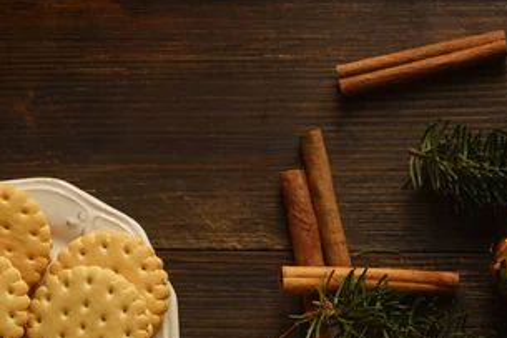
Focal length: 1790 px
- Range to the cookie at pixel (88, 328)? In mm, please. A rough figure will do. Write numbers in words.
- Eight hundred twenty millimetres.
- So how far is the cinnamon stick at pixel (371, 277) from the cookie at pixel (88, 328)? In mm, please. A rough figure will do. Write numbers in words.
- One hundred thirty-three millimetres.
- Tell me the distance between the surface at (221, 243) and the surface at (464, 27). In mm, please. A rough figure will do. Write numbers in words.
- One hundred fifty-eight millimetres.
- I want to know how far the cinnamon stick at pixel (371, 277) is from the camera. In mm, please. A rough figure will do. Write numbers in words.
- Eight hundred thirty-seven millimetres.
